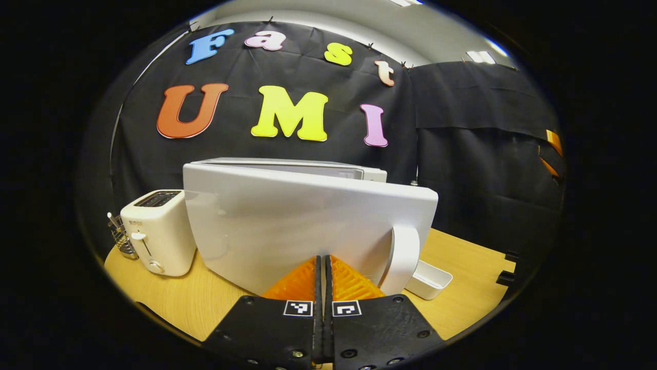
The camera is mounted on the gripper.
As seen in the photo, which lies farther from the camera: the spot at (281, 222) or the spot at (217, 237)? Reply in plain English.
Comparing how far the spot at (281, 222) and the spot at (217, 237) are from the camera, the farther is the spot at (217, 237).

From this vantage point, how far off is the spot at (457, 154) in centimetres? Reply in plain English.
The camera is separated from the spot at (457, 154) by 77.1 centimetres.

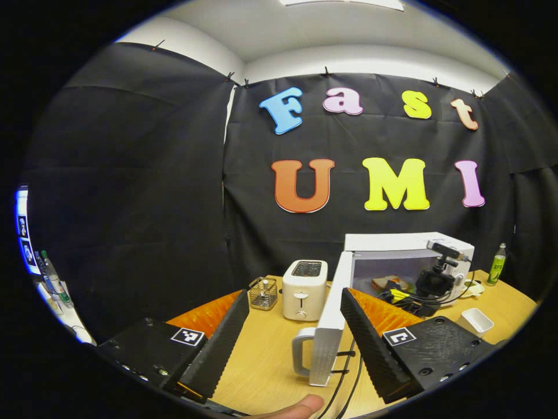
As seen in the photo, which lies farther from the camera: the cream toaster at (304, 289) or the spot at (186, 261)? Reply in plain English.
Comparing how far the cream toaster at (304, 289) and the spot at (186, 261) are from the camera, the farther is the spot at (186, 261).

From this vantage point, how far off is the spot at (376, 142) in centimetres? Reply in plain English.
The camera is separated from the spot at (376, 142) by 77.8 centimetres.

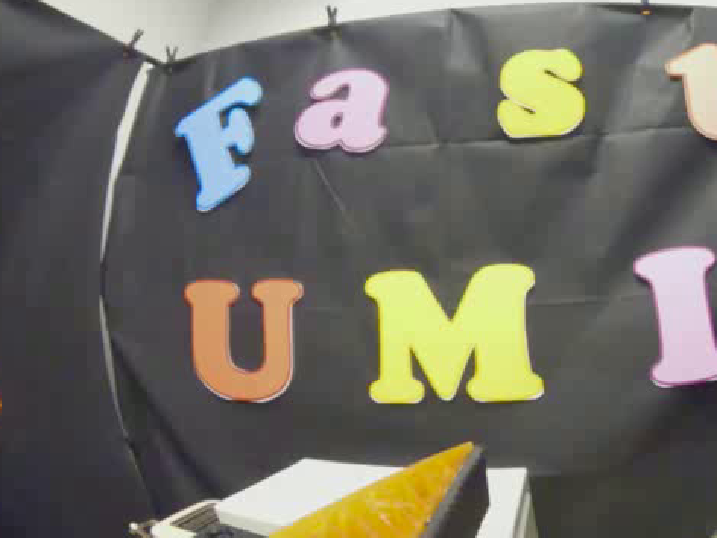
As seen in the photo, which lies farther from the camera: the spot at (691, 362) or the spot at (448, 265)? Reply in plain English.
Comparing how far the spot at (691, 362) and the spot at (448, 265) are from the camera, the farther is the spot at (448, 265).

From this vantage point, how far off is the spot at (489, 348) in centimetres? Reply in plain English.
The camera is separated from the spot at (489, 348) by 90.7 centimetres.

